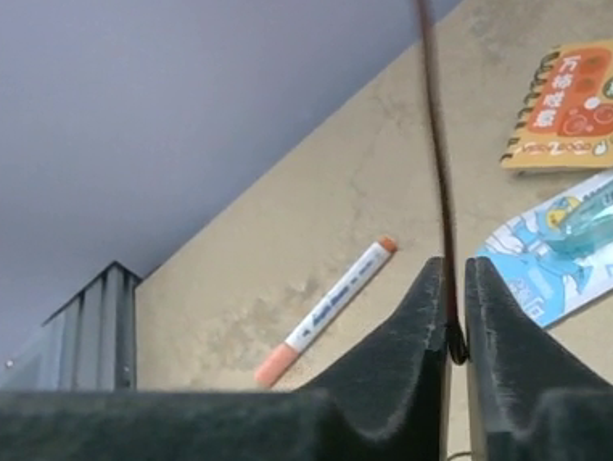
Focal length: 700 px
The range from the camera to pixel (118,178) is 27.4 inches.
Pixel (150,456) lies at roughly 1.4 inches from the camera.
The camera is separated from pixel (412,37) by 26.3 inches.
